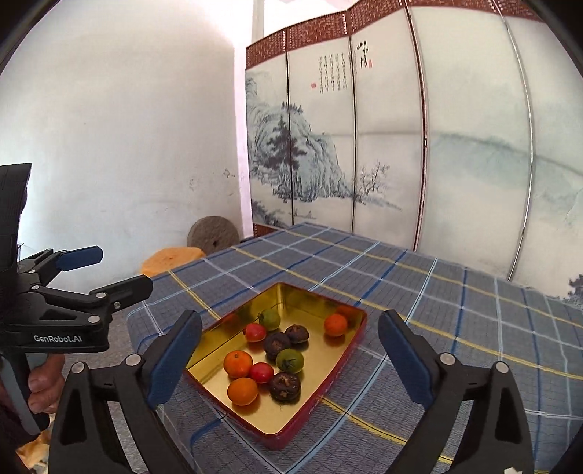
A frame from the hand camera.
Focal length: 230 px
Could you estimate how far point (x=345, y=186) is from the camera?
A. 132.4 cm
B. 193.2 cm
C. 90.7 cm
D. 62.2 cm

A. 132.4 cm

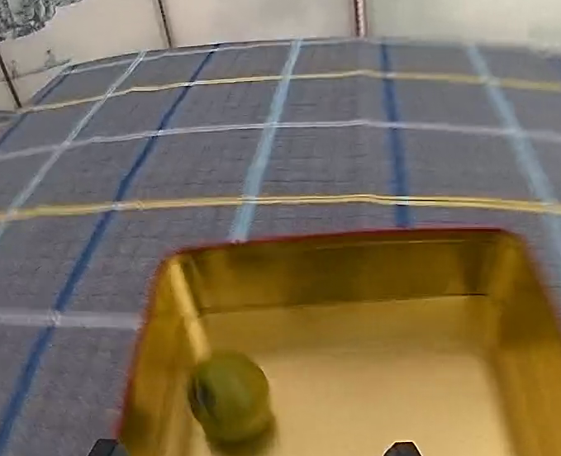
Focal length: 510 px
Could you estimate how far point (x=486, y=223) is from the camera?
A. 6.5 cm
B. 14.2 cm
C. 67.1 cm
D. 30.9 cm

D. 30.9 cm

